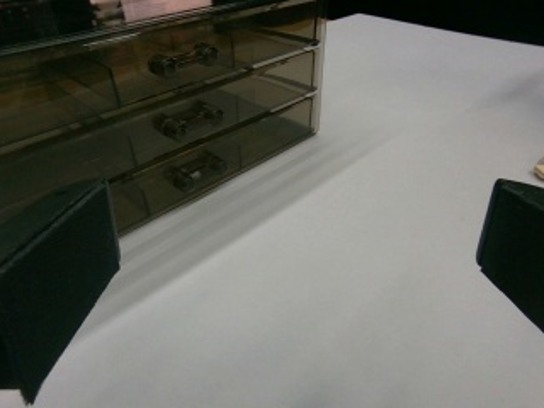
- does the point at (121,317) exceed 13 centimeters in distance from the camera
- yep
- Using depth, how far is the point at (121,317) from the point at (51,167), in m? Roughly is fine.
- 0.07 meters or so.
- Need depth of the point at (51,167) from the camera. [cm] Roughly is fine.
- Estimated at 16 centimeters.
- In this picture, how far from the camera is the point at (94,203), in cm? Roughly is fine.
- Approximately 8 centimeters.
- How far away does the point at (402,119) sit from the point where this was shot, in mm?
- Roughly 329 millimeters.
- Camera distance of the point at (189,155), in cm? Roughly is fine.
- The camera is 22 centimeters from the point at (189,155).
